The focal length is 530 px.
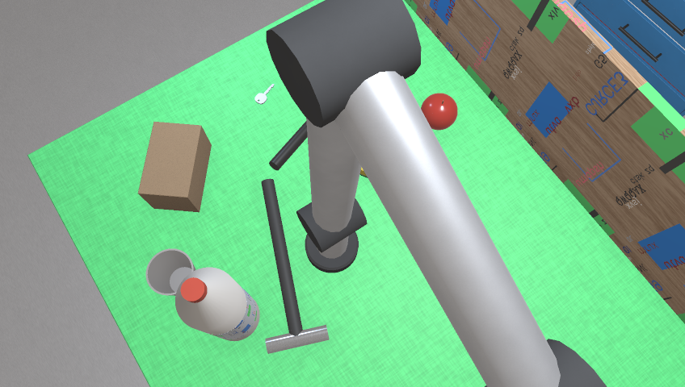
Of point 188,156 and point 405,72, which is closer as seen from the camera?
point 405,72

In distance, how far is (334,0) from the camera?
0.35 meters

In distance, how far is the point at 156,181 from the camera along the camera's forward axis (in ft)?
3.10

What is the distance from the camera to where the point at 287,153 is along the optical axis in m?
0.94

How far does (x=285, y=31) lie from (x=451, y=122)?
75.2 cm

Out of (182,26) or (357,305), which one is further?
(182,26)

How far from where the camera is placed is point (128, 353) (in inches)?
65.43

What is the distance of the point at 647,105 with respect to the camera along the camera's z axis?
0.77 m

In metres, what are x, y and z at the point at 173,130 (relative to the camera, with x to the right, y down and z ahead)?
(-0.315, -0.118, 0.980)

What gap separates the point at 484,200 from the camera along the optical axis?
104.0 cm

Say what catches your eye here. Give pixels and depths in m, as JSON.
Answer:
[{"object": "cup", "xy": [168, 271], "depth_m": 0.962}, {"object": "hammer", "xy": [286, 283], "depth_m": 0.954}, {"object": "box", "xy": [175, 167], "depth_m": 0.956}, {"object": "bottle", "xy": [216, 305], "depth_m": 0.703}]

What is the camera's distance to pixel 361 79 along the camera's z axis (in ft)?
1.15

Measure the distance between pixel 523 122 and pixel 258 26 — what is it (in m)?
1.34

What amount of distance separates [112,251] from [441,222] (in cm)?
80.8

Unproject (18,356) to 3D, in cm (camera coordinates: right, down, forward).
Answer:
(-101.9, 51.4, 165.3)

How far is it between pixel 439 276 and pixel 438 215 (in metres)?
0.05

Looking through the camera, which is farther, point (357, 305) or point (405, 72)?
point (357, 305)

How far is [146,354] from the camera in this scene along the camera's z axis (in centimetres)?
93.4
